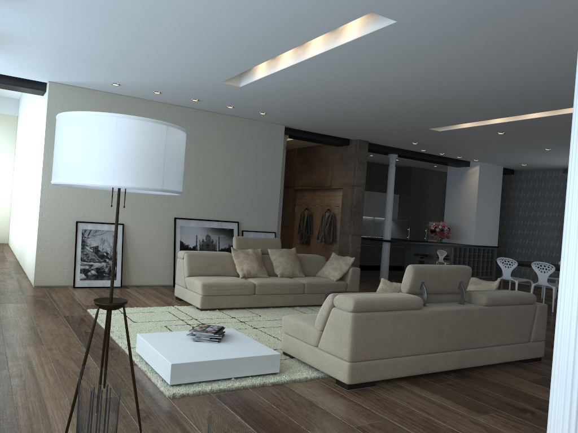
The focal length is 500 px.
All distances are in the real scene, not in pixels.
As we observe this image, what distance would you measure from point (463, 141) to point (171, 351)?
764 cm

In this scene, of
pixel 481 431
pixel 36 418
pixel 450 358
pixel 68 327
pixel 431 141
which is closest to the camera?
pixel 36 418

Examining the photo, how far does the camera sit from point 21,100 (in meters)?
12.9

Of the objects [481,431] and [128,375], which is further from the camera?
[128,375]

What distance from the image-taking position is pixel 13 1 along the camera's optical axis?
441 centimetres

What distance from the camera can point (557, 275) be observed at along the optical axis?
40.6 feet

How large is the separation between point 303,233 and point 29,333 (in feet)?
25.0

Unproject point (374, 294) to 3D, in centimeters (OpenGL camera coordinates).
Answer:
(70, -64, -408)

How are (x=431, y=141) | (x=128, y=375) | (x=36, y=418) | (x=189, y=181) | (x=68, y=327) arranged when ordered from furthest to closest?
(x=431, y=141) → (x=189, y=181) → (x=68, y=327) → (x=128, y=375) → (x=36, y=418)

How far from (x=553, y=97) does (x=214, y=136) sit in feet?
17.0

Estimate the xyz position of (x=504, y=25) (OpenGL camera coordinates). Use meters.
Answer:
(1.79, 1.59, -4.15)

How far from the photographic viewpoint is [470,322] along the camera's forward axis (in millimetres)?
4473

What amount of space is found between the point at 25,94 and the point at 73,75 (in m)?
5.88

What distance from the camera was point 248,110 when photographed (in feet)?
27.1

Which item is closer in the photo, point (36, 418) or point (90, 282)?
point (36, 418)

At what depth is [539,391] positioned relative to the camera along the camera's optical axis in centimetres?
411

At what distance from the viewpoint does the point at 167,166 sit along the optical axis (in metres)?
2.66

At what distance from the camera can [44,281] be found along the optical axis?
7.34 m

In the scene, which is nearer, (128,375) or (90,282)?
(128,375)

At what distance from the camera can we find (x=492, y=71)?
5.35 metres

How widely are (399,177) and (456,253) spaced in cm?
328

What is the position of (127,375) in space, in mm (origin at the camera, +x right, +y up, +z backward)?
(-1207, -1195, -3750)

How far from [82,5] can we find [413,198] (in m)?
11.4
